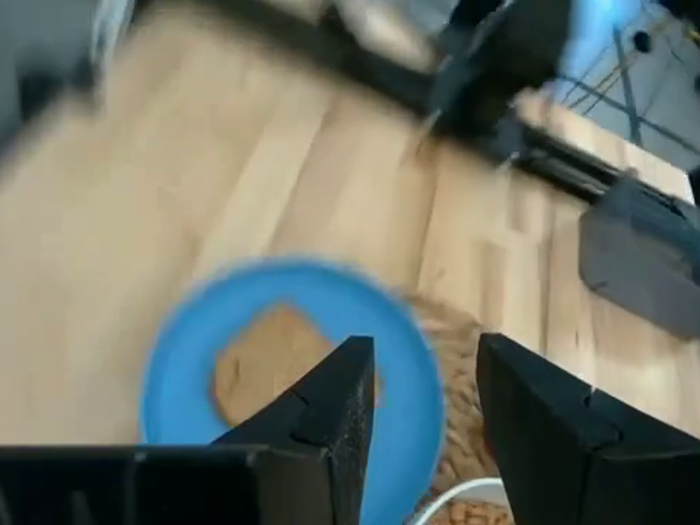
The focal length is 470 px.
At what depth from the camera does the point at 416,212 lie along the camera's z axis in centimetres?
46.3

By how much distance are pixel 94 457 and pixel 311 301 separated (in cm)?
30.8

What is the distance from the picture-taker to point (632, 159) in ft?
2.217

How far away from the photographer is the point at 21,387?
0.934ft

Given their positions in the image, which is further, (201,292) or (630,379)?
(630,379)

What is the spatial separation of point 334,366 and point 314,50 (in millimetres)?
492

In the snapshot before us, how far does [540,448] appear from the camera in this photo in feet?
0.243

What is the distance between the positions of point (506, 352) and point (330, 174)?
0.370 m

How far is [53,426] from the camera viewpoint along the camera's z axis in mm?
281

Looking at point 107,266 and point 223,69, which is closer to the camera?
point 107,266

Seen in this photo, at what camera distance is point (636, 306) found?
1.699 feet

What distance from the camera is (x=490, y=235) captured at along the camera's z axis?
1.599 ft

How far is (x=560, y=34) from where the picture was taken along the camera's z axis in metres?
0.427

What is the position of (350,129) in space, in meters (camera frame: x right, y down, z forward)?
(0.002, -0.135, 0.483)

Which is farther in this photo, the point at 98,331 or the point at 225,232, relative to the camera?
the point at 225,232

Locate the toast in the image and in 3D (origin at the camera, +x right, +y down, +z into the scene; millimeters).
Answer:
[271,372], at (-50, 71, 312)

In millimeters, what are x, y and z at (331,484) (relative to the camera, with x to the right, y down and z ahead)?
(-2, 29, 62)

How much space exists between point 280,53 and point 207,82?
9.4 centimetres
